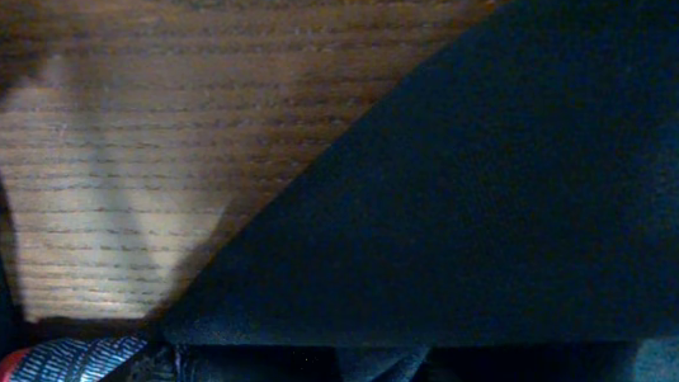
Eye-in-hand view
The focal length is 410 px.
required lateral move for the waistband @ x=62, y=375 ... Left.
